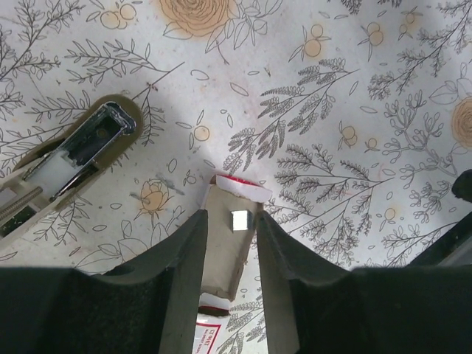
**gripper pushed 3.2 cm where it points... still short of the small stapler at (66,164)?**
no

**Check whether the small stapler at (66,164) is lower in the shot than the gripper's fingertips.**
No.

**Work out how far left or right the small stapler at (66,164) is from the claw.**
Looks like 80 mm left.

